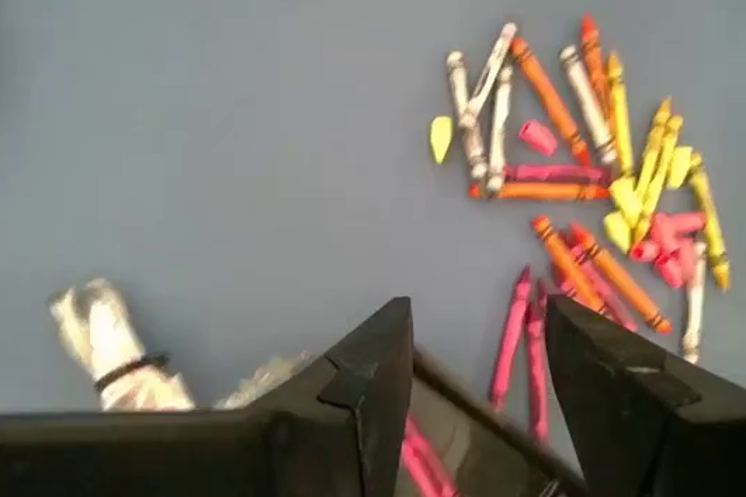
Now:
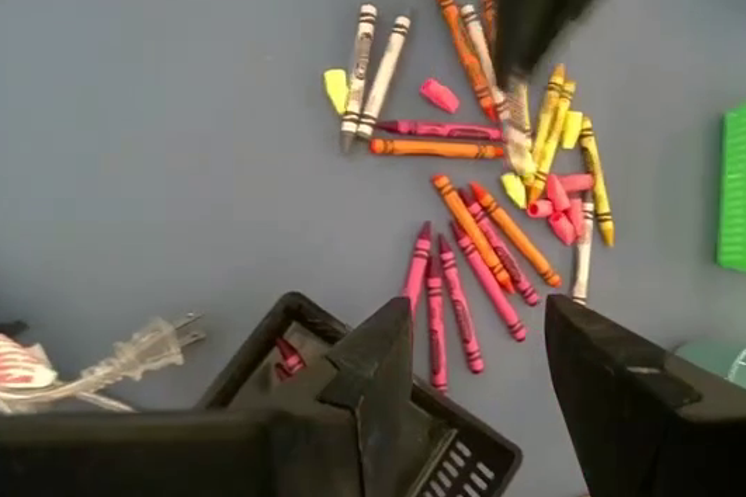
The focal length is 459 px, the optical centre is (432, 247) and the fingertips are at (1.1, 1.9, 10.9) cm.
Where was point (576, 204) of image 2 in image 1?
[686, 245]
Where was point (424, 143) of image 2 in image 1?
[524, 186]
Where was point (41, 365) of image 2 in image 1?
[184, 398]
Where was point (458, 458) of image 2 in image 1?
out of view
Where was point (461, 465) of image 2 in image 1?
out of view
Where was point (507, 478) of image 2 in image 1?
out of view
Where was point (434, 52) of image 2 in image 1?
[533, 96]
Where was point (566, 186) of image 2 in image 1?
[674, 226]
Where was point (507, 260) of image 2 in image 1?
[611, 305]
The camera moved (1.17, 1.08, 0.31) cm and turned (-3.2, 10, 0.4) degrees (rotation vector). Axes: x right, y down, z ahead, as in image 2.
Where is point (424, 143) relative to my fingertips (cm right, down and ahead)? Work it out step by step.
Match in image 1: (524, 186)
Lens distortion: small
Corrected for the turn = (524, 186) rotated by (3.2, -10, -0.4) degrees = (443, 161)
Shift in x = 443 - 424 = 19 px
Pixels from centre = 443 - 432 = 11 px
Depth = (focal length * move right - pixels from centre * move ahead) / shift = (459 * 1.17 - 11 * 0.31) / 19 = (537.03 - 3.41) / 19 = 533.62 / 19 = 28.1 cm
Right of the camera = (x - centre x) * depth / focal length = (424 - 432) * 28.1 / 459 = -0.5 cm
Down from the camera = (y - centre y) * depth / focal length = (143 - 247) * 28.1 / 459 = -6.4 cm
From the fingertips = (right, down, depth) - fingertips = (-0.5, -6.4, 28.1) - (1.1, 1.9, 10.9) = (-1.6, -8.3, 17.2) cm
Between the fingers? no
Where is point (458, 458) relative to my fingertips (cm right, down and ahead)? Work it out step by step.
Match in image 1: out of view, so can't triangulate
Estimated depth ≈ 27.0 cm
Right of the camera = (x - centre x) * depth / focal length = (458 - 432) * 27.0 / 459 = 1.5 cm
Down from the camera = (y - centre y) * depth / focal length = (458 - 247) * 27.0 / 459 = 12.4 cm
From the fingertips = (right, down, depth) - fingertips = (1.5, 12.4, 27.0) - (1.1, 1.9, 10.9) = (0.4, 10.5, 16.1) cm
Between the fingers? no
